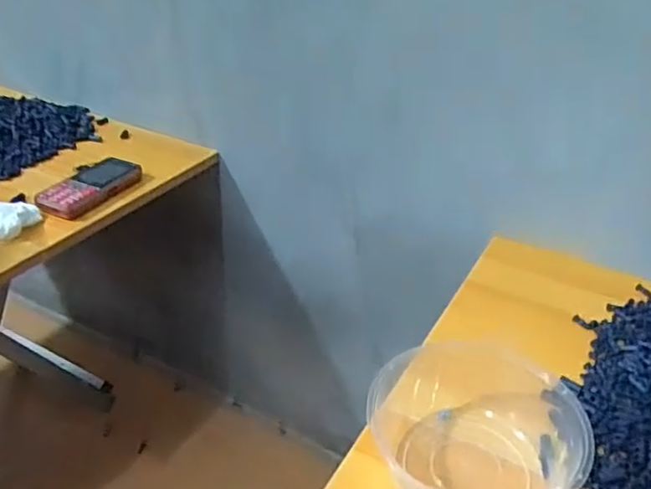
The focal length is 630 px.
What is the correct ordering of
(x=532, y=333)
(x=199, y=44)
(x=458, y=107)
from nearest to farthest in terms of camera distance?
1. (x=532, y=333)
2. (x=458, y=107)
3. (x=199, y=44)

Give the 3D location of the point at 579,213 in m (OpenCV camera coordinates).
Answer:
(0.267, -0.032, 0.660)

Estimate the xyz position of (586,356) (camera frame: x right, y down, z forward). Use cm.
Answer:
(22.0, 9.4, 53.0)

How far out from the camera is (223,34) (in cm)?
77.1

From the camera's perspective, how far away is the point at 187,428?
1.073m

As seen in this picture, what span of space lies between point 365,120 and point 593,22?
0.255m

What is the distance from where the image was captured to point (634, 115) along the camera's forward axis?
24.22 inches

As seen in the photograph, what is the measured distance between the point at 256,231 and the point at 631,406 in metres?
0.556

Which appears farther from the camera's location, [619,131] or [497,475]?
[619,131]

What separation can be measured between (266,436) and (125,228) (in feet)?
1.470

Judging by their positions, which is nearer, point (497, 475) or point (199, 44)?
point (497, 475)

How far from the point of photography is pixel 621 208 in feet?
2.093

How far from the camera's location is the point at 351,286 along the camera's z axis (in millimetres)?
854

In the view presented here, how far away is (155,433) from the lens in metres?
1.063

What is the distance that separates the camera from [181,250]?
1.098 m

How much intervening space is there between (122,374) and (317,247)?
1.798ft

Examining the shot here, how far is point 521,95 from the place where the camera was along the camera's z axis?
66.1 centimetres

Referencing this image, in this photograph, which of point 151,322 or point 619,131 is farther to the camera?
point 151,322

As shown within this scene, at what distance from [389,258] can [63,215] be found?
1.280 feet

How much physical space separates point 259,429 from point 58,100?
0.624 metres

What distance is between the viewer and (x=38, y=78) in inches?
39.76

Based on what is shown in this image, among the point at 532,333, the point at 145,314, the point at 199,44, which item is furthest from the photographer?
the point at 145,314

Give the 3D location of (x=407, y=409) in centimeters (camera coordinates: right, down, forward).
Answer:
(6.3, 12.7, 48.4)
